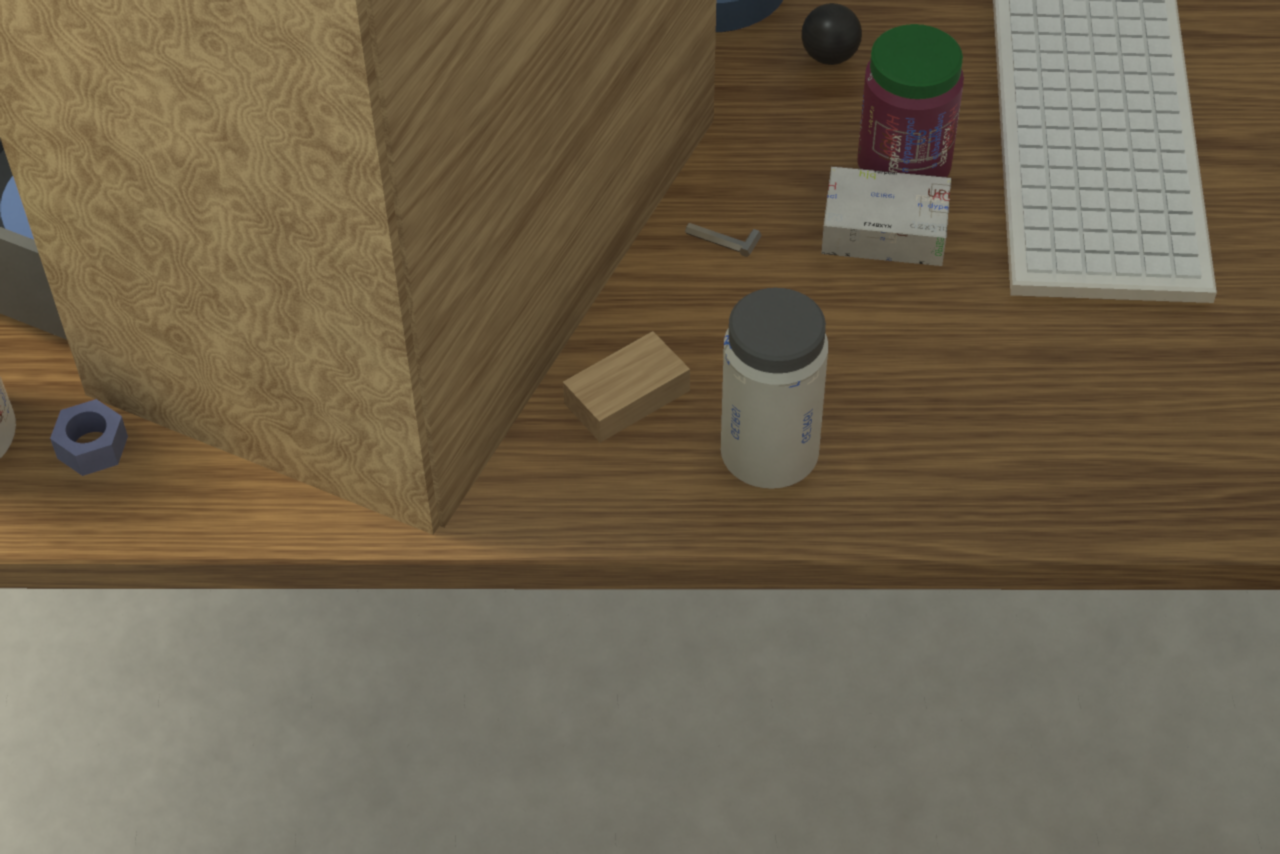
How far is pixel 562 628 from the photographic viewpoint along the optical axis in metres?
2.395

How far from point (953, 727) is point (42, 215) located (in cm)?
133.5

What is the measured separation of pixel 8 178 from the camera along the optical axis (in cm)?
147.4

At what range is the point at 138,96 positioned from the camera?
1116 millimetres

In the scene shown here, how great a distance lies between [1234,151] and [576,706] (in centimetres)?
107.3

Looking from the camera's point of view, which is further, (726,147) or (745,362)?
(726,147)

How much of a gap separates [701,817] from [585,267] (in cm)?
100.5

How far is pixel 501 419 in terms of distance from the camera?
1340 millimetres

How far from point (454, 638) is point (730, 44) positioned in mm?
994

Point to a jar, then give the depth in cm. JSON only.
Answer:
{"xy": [773, 387], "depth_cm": 124.6}

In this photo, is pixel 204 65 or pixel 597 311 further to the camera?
pixel 597 311

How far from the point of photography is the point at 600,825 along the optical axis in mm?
2246

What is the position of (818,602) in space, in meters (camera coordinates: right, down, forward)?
(0.196, 0.193, 2.412)

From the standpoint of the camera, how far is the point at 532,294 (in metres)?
1.314

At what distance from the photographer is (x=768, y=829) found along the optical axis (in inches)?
88.24

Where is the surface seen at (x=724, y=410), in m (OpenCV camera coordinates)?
(0.050, -0.010, 1.298)

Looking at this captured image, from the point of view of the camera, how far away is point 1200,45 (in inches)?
61.76

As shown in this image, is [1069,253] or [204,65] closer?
[204,65]
